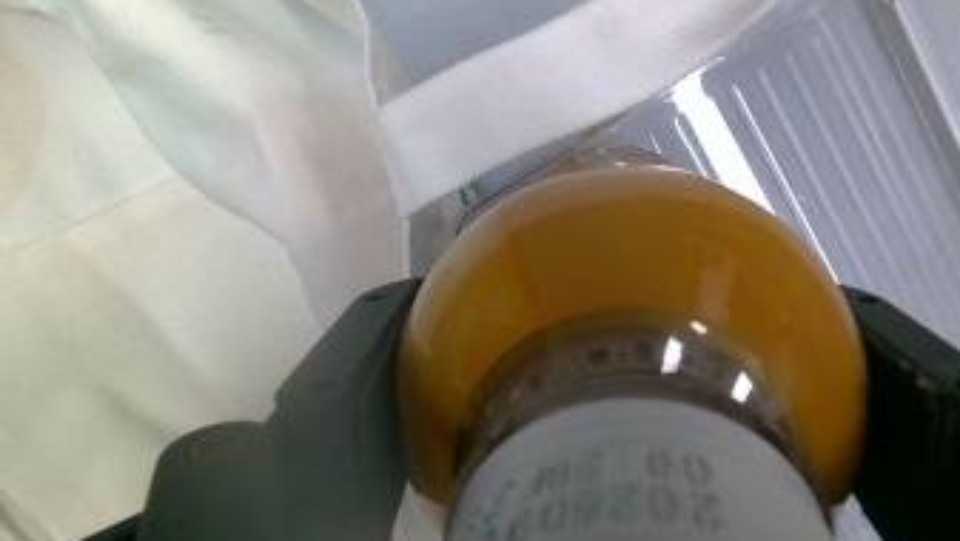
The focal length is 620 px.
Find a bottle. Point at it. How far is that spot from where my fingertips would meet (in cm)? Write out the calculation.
Where the fingertips would meet: pixel (606, 320), depth ≈ 11.2 cm
Bottle: pixel (630, 360), depth ≈ 6.9 cm
Ahead = object depth − fingertip depth = 6.9 − 11.2 = -4.3 cm
Right of the fingertips ≈ -0.1 cm
Down from the fingertips ≈ 0.2 cm
Total distance = √(ahead² + right² + down²) = √((-4.3)² + (-0.1)² + 0.2²) = 4.3 cm
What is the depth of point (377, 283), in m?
0.166
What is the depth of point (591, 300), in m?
0.074
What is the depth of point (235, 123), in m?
0.156
